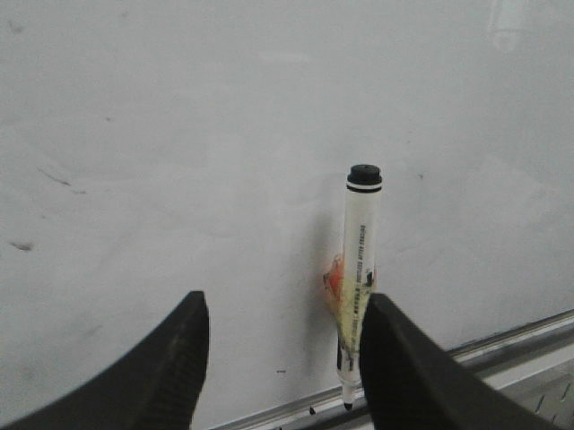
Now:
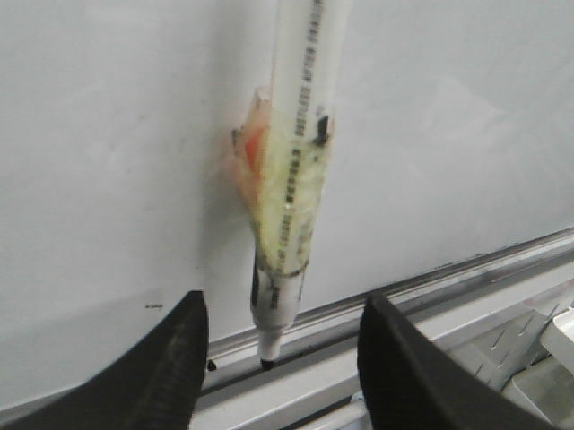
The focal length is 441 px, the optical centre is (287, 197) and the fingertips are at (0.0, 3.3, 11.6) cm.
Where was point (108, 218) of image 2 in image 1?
[265, 323]
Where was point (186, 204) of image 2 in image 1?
[299, 313]
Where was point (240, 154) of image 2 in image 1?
[328, 288]
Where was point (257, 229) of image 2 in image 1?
[339, 327]
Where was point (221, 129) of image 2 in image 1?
[318, 274]
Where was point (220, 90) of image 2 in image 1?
[317, 257]
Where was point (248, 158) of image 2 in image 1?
[333, 290]
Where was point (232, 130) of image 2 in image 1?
[323, 274]
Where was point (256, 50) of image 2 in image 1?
[334, 237]
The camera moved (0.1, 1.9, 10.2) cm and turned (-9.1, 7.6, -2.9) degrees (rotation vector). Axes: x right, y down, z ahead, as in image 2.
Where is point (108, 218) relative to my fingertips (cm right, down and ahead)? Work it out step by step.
In image 1: (265, 323)
Lens distortion: small
With the camera's turn undone = (265, 323) rotated by (9.1, -7.6, 2.9) degrees = (203, 249)
Disparity in x = 203 - 108 = 95 px
Pixels from centre = 203 - 287 = -84 px
Depth = (focal length × move right - pixels from centre × move ahead) / disparity = (441 × 0.1 - (-84) × 10.2) / 95 = (44.1 - (-856.8)) / 95 = 900.9 / 95 = 9.5 cm
Right of the camera = (x - centre x) × depth / focal length = (108 - 287) × 9.5 / 441 = -3.9 cm
Down from the camera = (y - centre y) × depth / focal length = (218 - 197) × 9.5 / 441 = 0.5 cm
From the fingertips = (right, down, depth) - fingertips = (-3.9, 0.5, 9.5) - (0.0, 3.3, 11.6) = (-3.9, -2.8, -2.1) cm
Between the fingers? no
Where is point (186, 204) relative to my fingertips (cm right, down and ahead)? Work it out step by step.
In image 1: (299, 313)
Lens distortion: small
With the camera's turn undone = (299, 313) rotated by (9.1, -7.6, 2.9) degrees = (237, 240)
Disparity in x = 237 - 186 = 51 px
Pixels from centre = 237 - 287 = -50 px
Depth = (focal length × move right - pixels from centre × move ahead) / disparity = (441 × 0.1 - (-50) × 10.2) / 51 = (44.1 - (-510)) / 51 = 554.1 / 51 = 10.9 cm
Right of the camera = (x - centre x) × depth / focal length = (186 - 287) × 10.9 / 441 = -2.5 cm
Down from the camera = (y - centre y) × depth / focal length = (204 - 197) × 10.9 / 441 = 0.2 cm
From the fingertips = (right, down, depth) - fingertips = (-2.5, 0.2, 10.9) - (0.0, 3.3, 11.6) = (-2.5, -3.1, -0.7) cm
Between the fingers? no
